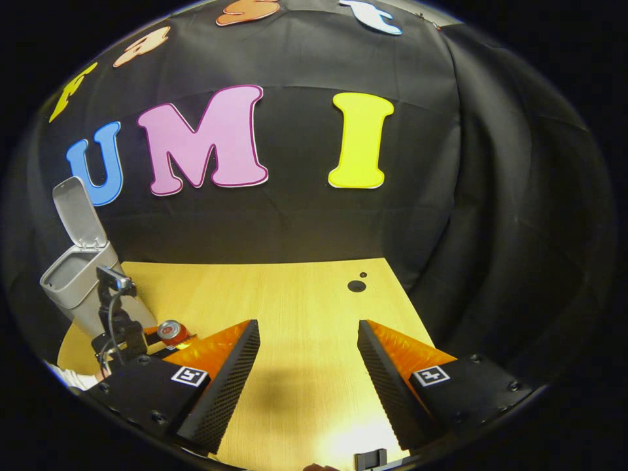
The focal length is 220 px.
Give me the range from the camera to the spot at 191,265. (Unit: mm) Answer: 685 mm.
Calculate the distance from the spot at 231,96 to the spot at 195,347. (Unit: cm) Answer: 57.3 cm.
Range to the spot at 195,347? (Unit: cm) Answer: 8.9 cm.
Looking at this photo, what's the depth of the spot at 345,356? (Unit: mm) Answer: 389 mm.
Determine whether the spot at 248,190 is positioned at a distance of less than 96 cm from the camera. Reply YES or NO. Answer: YES.
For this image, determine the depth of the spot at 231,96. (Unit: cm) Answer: 39.0 cm.
